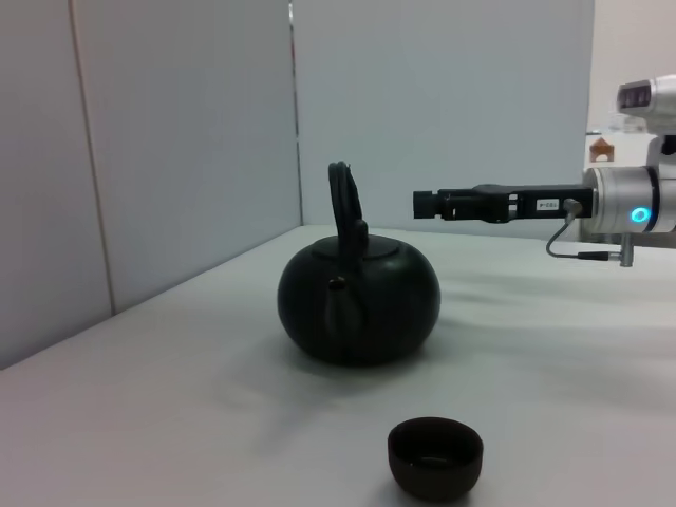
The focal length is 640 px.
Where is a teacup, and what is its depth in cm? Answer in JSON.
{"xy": [434, 456], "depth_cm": 37.1}
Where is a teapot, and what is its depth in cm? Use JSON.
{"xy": [359, 297], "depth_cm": 47.1}
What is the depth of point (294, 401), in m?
0.457
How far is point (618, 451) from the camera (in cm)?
38.4
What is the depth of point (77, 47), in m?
0.574
